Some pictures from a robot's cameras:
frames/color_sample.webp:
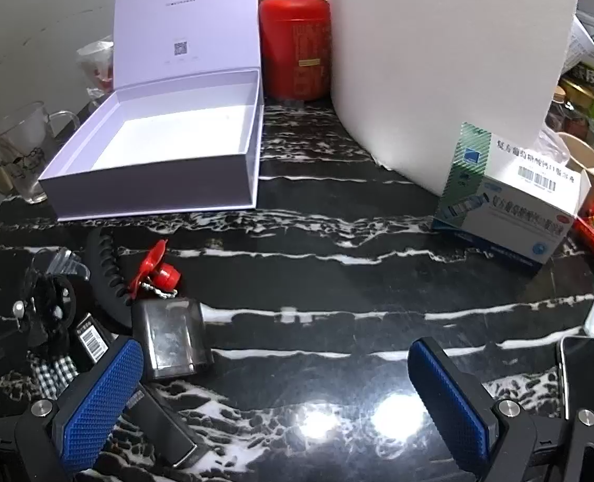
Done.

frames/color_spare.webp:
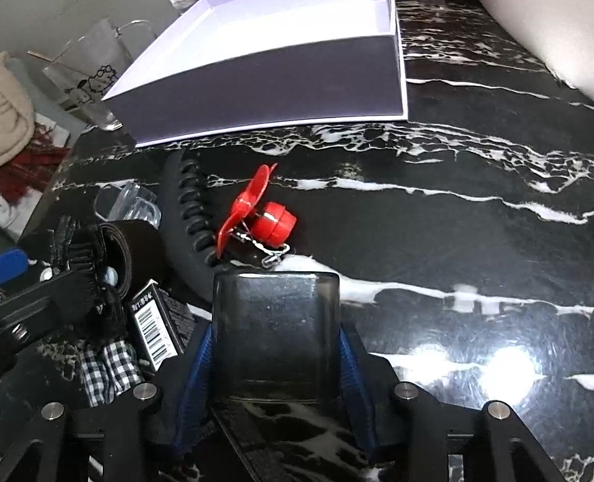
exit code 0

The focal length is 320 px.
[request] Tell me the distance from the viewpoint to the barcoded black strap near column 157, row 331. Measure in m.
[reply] Around 0.125 m
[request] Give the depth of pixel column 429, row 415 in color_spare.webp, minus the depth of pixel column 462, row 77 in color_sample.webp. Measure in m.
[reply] -0.144 m
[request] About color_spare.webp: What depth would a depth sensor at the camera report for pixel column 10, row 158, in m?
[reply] Around 0.580 m
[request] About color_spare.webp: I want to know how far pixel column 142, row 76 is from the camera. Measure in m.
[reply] Around 0.243 m
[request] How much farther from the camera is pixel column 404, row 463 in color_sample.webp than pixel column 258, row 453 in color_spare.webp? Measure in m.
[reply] 0.049 m
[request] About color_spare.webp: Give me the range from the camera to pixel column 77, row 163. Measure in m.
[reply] Around 0.293 m
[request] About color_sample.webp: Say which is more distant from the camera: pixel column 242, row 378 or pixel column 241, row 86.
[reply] Pixel column 241, row 86
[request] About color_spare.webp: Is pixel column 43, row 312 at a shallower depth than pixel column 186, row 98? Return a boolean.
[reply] True
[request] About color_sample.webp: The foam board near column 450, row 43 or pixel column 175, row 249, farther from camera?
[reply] Pixel column 175, row 249
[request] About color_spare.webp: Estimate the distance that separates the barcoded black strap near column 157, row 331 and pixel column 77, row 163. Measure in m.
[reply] Around 0.279 m
